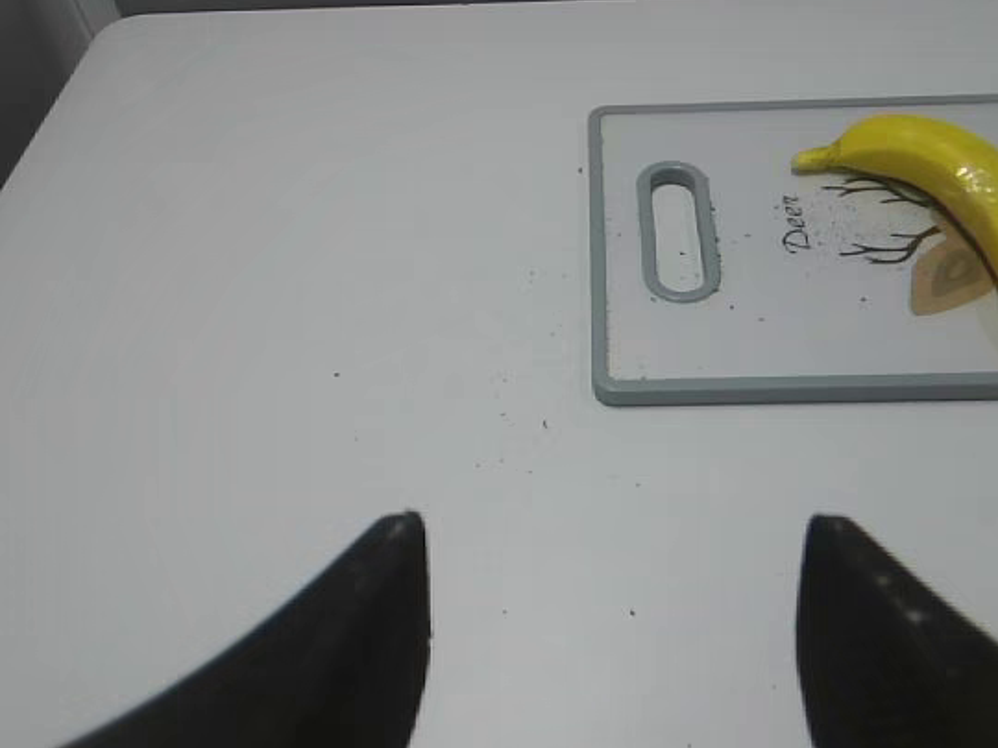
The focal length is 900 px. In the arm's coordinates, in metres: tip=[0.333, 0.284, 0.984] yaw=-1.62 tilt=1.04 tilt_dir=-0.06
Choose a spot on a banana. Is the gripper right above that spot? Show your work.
Banana: at (980, 224)
Where the gripper would land: below the image
Offset right in the image: about 0.191 m
Offset up in the image: about 0.285 m
Image right, in the arm's axes = (cos(yaw), sin(yaw)) = (cos(-1.62), sin(-1.62)) = (-0.049, -0.999)
Image up, in the arm's axes = (-sin(yaw), cos(yaw)) = (0.999, -0.049)
Move = offset right * image right + offset up * image up = 0.191 * (-0.049, -0.999) + 0.285 * (0.999, -0.049) = (0.275, -0.205) m
Goal = tip + move = (0.333, 0.284) + (0.275, -0.205) = (0.608, 0.079) m
Length of the move = sqrt(0.275^2 + (-0.205)^2) = 0.343 m
Lined up (within 0.02 m)? 0.343 >= 0.02, so no
